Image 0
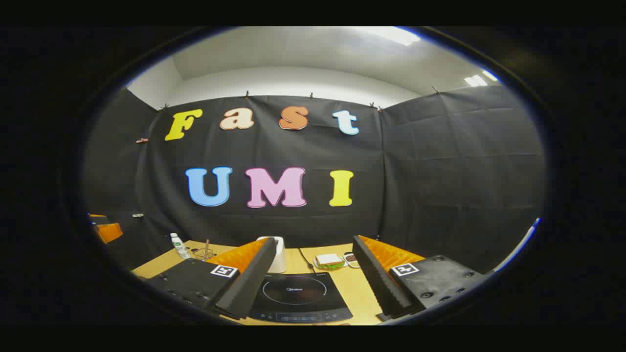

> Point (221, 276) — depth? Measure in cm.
roughly 5.5 centimetres
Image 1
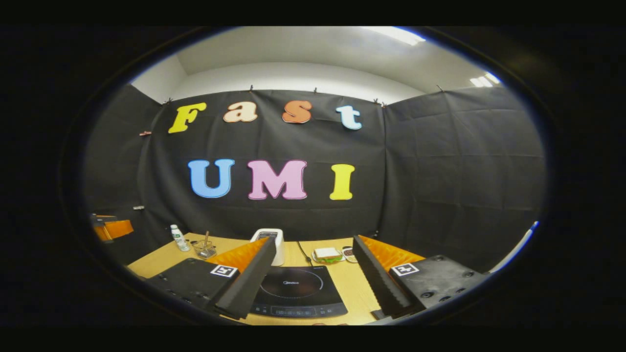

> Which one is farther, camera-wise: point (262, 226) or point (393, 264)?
point (262, 226)
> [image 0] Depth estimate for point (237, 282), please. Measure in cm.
roughly 5.8 centimetres
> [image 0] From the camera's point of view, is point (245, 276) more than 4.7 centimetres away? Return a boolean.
true
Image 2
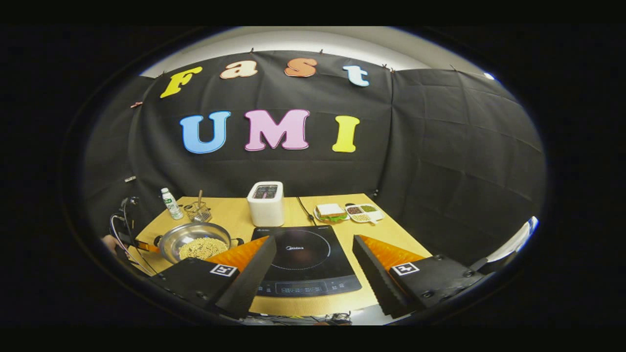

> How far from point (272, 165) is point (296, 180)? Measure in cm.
roughly 18.3 centimetres
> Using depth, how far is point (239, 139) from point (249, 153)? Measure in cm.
roughly 11.7 centimetres
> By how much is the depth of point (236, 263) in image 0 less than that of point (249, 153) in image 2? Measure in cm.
69.3 centimetres
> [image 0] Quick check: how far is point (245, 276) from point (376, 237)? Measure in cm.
roughly 118.5 centimetres
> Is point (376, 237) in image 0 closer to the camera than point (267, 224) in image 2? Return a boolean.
false
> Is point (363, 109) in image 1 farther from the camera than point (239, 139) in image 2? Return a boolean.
true
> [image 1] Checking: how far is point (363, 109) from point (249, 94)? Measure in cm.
roughly 89.2 centimetres
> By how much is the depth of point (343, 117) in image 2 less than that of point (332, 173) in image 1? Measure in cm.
16.3 centimetres
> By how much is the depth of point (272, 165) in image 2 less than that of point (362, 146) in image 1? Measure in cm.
14.0 centimetres
